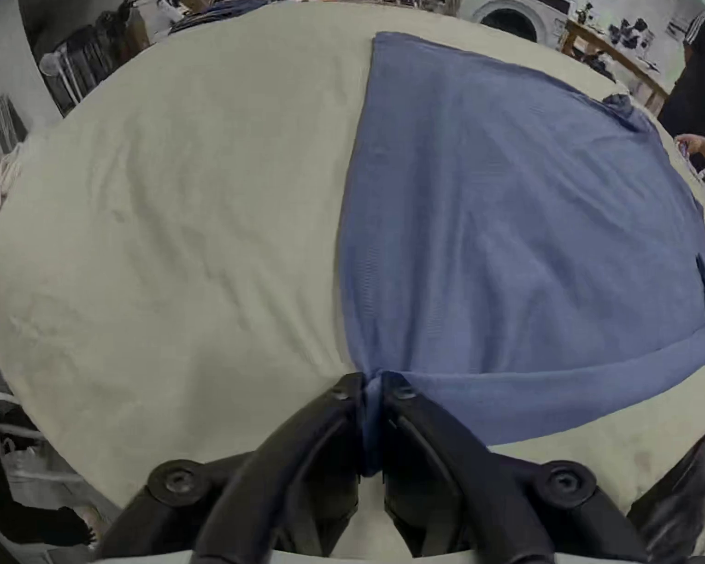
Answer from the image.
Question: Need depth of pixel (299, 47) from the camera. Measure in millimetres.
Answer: Roughly 263 millimetres.

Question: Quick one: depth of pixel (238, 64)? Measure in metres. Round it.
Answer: Close to 0.24 metres.

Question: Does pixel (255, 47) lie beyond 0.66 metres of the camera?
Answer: No.

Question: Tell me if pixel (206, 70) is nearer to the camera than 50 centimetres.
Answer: Yes.

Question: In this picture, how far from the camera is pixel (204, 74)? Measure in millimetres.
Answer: Maybe 237 millimetres.

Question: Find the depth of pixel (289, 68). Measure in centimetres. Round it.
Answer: Estimated at 23 centimetres.

